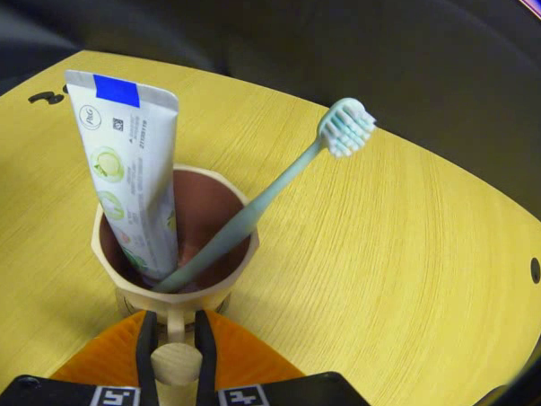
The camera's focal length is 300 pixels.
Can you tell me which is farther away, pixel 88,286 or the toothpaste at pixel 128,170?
pixel 88,286

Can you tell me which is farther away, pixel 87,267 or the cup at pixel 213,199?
pixel 87,267

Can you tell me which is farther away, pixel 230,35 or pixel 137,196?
pixel 230,35

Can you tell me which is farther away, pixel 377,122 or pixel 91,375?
pixel 377,122

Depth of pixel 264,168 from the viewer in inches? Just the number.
11.8

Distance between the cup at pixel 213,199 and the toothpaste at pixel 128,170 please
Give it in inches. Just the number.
2.5

